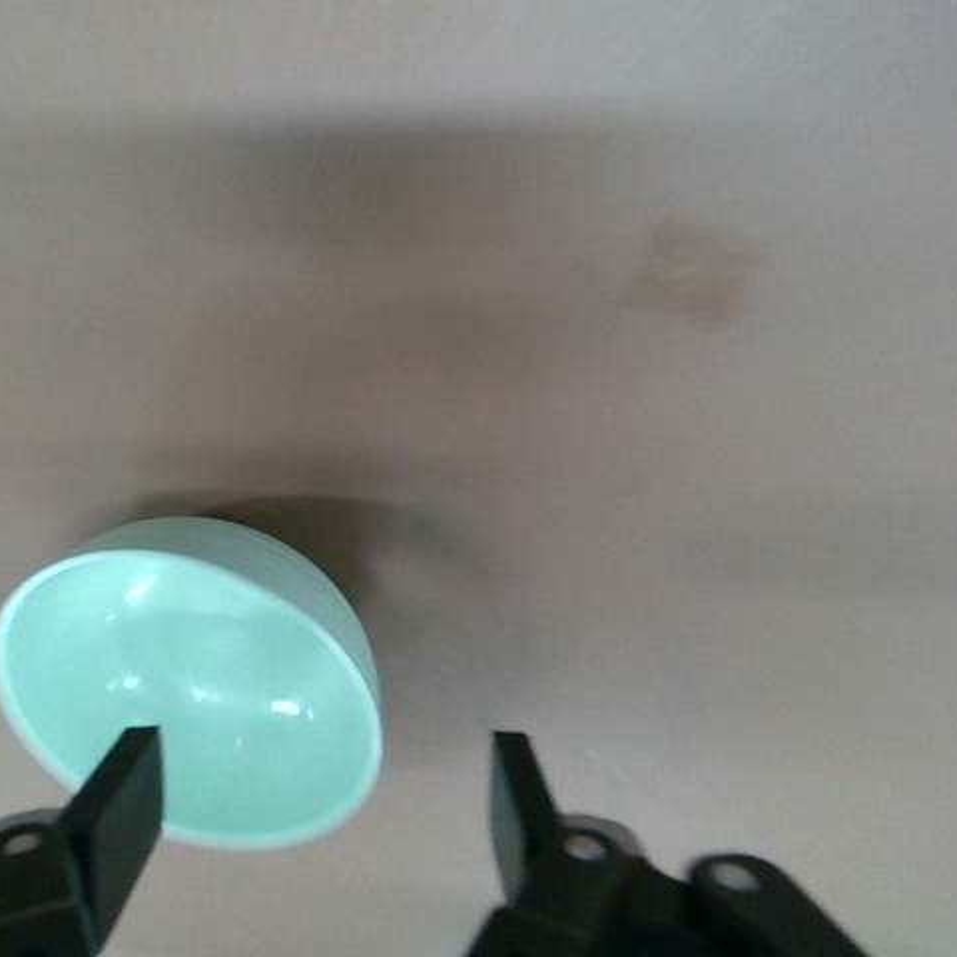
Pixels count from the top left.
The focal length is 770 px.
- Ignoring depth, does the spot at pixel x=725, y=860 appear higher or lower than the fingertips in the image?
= lower
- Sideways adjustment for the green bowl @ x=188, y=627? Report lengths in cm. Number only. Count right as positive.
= -6.1
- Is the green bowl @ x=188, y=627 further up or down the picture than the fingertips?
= up
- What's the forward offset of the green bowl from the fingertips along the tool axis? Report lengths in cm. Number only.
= 12.7
